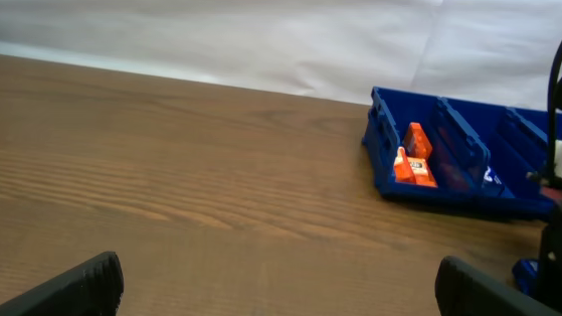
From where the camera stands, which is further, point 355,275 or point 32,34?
point 32,34

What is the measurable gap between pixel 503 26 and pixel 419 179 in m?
0.331

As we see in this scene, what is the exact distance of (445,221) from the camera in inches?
14.63

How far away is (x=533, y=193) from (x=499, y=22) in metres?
0.292

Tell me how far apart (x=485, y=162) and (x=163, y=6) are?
1.724 ft

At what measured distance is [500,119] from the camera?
47.7 centimetres

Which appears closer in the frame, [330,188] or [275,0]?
[330,188]

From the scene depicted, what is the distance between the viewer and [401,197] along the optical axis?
0.388m

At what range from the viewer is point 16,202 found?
31.5 cm

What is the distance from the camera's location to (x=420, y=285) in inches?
11.67

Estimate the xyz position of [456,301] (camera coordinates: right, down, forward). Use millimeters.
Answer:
(44, 36, 83)

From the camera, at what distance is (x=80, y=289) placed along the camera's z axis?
0.265 feet

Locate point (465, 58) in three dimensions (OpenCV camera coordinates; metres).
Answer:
(0.314, -0.169, 0.557)

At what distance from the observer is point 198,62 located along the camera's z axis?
58.9cm

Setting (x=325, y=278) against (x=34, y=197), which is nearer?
(x=325, y=278)

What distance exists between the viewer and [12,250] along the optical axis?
271 millimetres

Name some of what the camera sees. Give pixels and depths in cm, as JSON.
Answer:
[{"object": "tray", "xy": [481, 164], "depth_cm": 36.0}]

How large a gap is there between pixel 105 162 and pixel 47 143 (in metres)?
0.088
